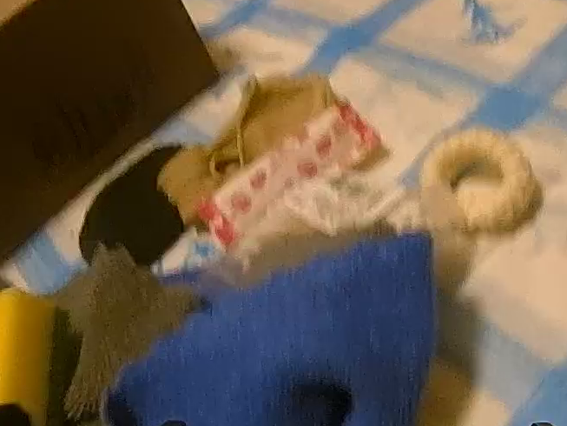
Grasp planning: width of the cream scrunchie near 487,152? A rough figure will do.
5 cm.
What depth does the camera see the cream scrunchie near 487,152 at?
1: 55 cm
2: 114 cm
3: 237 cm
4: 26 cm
4
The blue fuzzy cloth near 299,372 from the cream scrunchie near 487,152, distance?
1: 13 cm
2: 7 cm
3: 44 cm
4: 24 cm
1
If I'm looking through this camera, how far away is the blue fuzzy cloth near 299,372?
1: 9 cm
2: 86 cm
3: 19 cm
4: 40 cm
3
